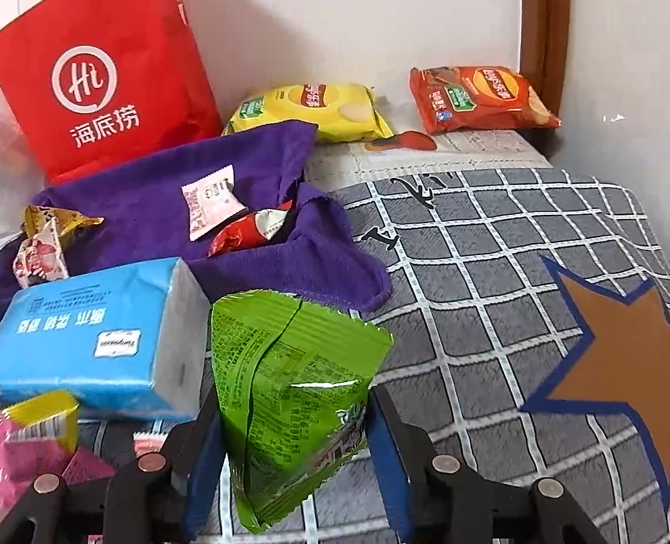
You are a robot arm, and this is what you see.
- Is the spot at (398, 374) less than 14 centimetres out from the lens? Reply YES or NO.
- NO
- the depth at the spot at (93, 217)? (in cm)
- 32.3 centimetres
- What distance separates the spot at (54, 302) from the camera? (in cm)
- 17.8 centimetres
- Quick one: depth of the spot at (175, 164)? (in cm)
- 36.6 centimetres
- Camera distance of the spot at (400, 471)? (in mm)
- 75 millimetres
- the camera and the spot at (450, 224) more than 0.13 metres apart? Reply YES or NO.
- YES
